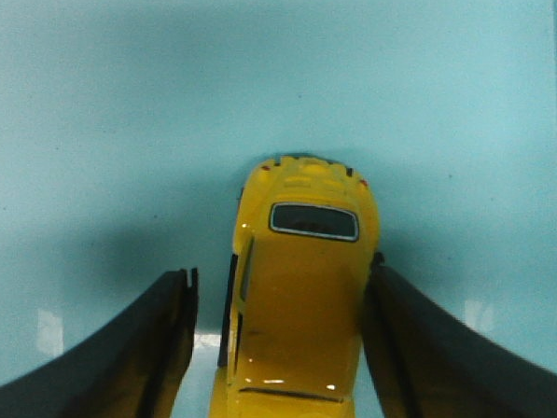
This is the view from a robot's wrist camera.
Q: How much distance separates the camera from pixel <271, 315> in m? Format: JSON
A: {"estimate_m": 0.129}
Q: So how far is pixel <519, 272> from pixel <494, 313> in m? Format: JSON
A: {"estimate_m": 0.018}
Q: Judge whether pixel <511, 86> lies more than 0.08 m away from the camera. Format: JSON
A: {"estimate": true}
